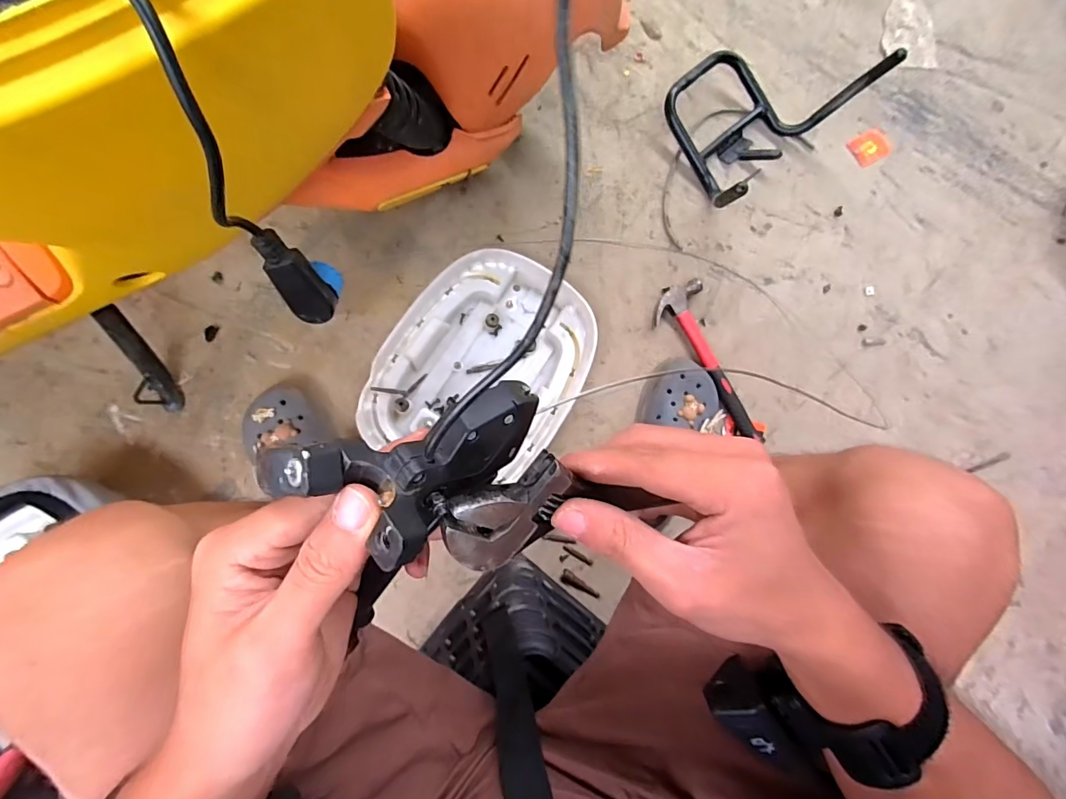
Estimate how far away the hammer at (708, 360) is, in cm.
73.4
